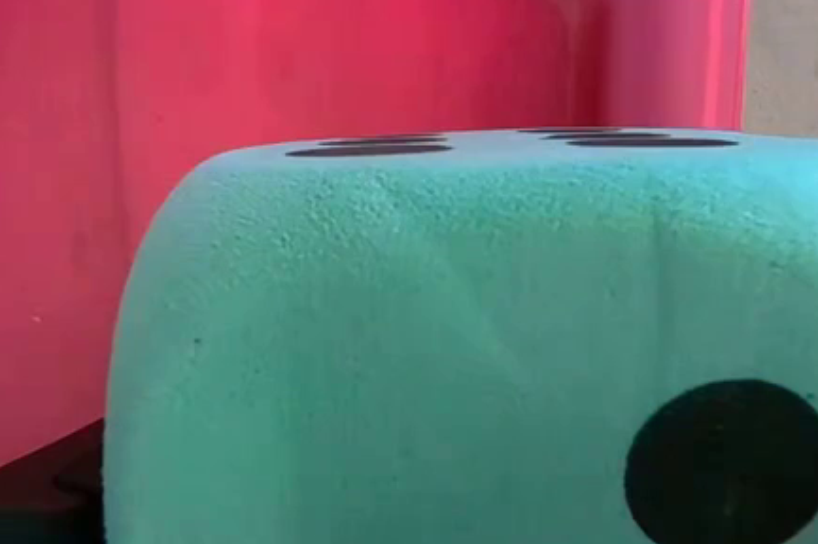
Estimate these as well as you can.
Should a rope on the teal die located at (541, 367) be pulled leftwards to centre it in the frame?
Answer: Yes
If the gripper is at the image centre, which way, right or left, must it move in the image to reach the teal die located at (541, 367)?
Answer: Right
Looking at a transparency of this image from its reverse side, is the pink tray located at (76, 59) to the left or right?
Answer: Right
